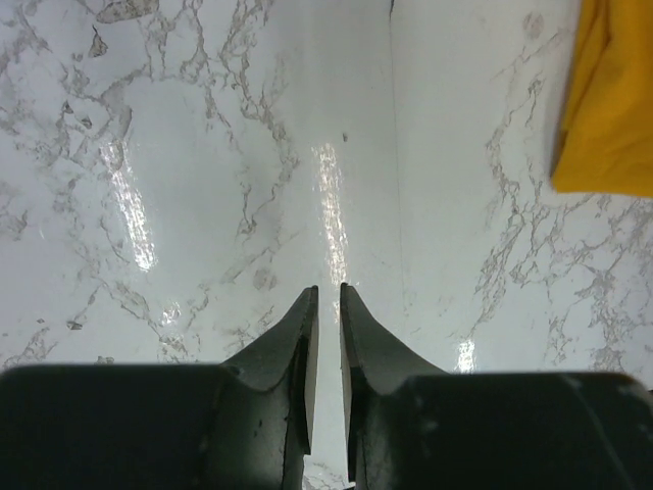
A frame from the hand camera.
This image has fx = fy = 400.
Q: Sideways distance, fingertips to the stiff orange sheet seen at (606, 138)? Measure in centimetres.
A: right by 15.8 cm
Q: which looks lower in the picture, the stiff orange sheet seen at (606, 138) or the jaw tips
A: the jaw tips
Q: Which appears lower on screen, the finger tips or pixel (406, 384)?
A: pixel (406, 384)
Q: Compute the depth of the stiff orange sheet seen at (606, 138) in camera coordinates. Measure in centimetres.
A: about 22.5 cm
